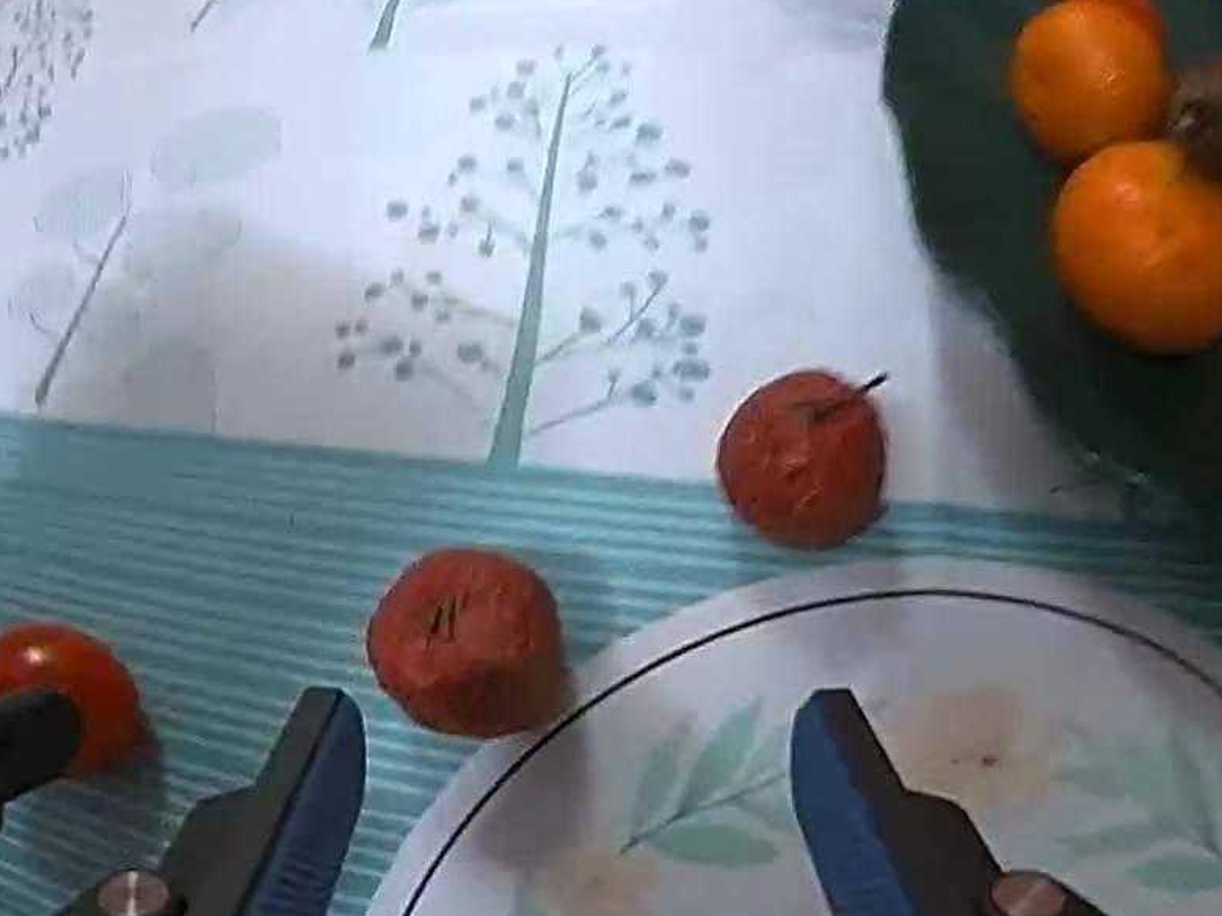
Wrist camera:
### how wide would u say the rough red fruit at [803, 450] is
The span of the rough red fruit at [803, 450] from edge to edge is 3 cm.

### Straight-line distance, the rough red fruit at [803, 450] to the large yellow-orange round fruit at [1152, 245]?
The large yellow-orange round fruit at [1152, 245] lies at a distance from the rough red fruit at [803, 450] of about 8 cm.

